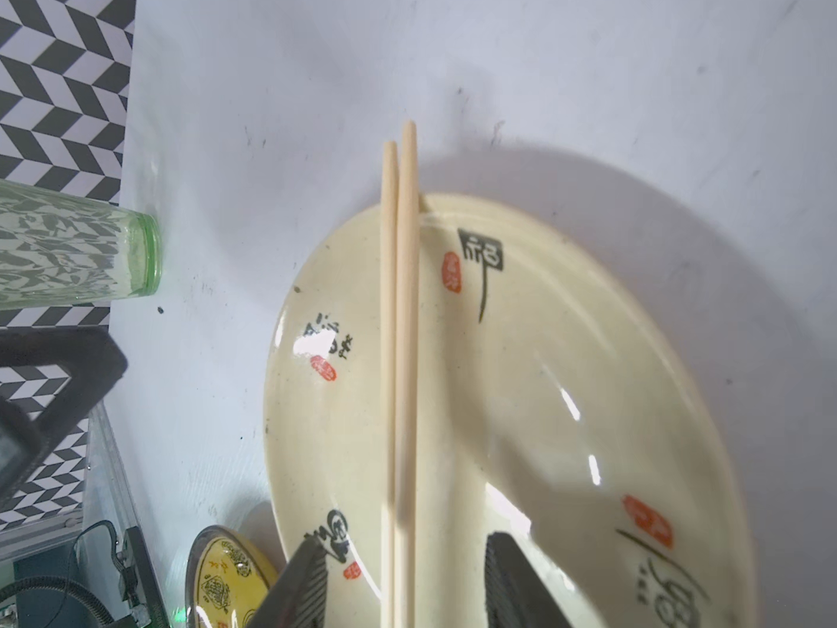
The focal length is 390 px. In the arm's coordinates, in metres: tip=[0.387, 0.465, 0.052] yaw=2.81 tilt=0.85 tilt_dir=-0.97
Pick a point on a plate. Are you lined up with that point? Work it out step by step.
Plate: pixel (550, 361)
Spot straight below the gripper: (412, 541)
Error right in the image ≈ 0.031 m
Error up in the image ≈ 0.046 m
Image right, in the arm's axes = (cos(yaw), sin(yaw)) = (cos(2.81), sin(2.81)) = (-0.946, 0.326)
Image up, in the arm's axes = (-sin(yaw), cos(yaw)) = (-0.326, -0.946)
Move = error right × image right + error up × image up = 0.031 × (-0.946, 0.326) + 0.046 × (-0.326, -0.946) = (-0.044, -0.033) m
Goal = tip + move = (0.387, 0.465) + (-0.044, -0.033) = (0.343, 0.432) m
Distance to move = √((-0.044)² + (-0.033)²) = 0.055 m
Lined up (within 0.02 m)? 0.055 ≥ 0.02, so no
